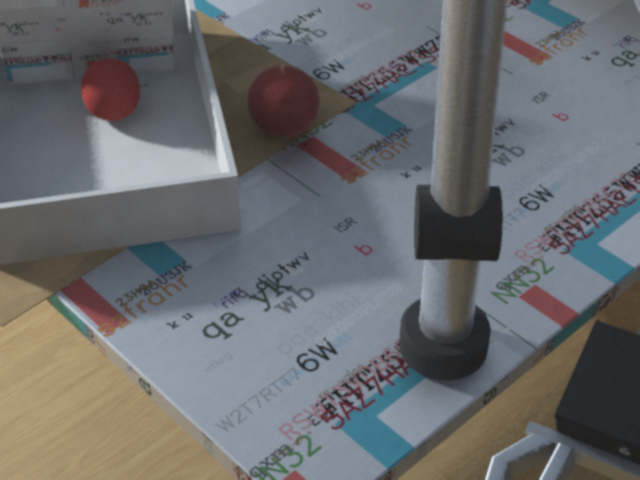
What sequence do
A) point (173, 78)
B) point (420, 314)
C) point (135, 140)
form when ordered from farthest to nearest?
point (173, 78) → point (135, 140) → point (420, 314)

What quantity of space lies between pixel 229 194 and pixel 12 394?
0.860 m

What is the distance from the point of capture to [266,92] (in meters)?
1.299

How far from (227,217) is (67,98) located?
0.307 meters

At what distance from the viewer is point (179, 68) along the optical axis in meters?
1.441

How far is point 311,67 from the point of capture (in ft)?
4.761

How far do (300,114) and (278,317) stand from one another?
0.267 meters

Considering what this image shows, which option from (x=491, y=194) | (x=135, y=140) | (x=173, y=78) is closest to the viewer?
(x=491, y=194)

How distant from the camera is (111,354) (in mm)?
1131

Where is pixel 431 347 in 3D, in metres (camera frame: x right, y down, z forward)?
(0.102, 0.098, 1.073)

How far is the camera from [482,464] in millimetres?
1799

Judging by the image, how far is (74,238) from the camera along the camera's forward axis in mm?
1195

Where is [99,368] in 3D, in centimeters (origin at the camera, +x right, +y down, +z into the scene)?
(-36.4, 21.2, 193.7)

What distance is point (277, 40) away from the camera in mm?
1494

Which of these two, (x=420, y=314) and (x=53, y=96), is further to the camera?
(x=53, y=96)

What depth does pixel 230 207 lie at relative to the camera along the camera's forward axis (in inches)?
47.70

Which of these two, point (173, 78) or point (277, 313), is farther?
point (173, 78)

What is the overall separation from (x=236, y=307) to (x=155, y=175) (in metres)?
0.219

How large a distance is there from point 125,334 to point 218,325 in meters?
0.090

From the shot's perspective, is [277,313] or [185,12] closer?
[277,313]

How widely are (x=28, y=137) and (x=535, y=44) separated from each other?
63.8 centimetres

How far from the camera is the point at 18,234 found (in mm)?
1176

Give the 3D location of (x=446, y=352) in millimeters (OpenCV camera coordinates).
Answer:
(115, 103, 1069)
